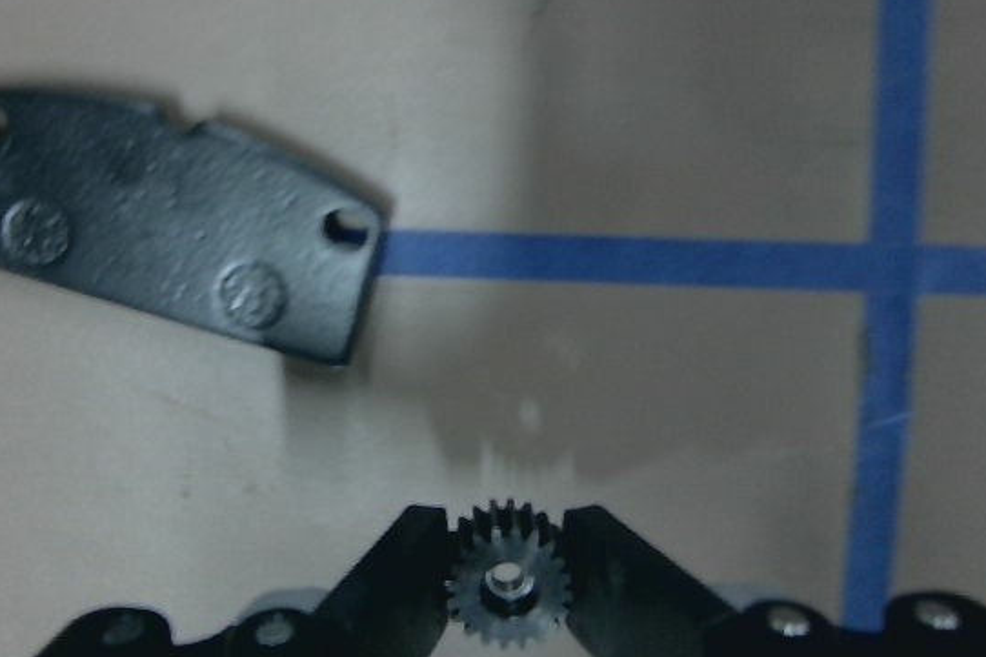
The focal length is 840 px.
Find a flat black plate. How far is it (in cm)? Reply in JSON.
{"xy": [160, 228], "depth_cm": 16.8}
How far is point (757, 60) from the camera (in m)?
0.167
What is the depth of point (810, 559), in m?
0.182
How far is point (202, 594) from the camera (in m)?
0.191
